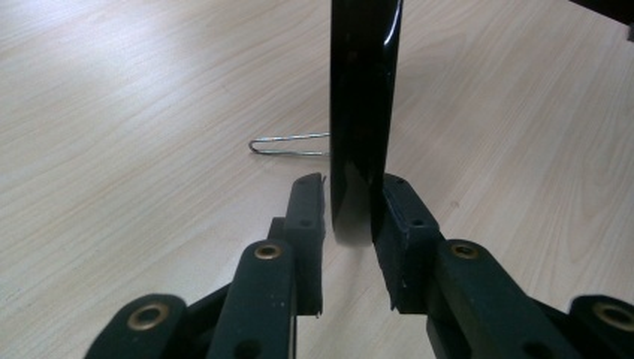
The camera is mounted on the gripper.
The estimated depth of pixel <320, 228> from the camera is 8.0 centimeters.
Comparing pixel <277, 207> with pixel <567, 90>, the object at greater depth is pixel <567, 90>.
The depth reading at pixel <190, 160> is 22.2 centimeters.
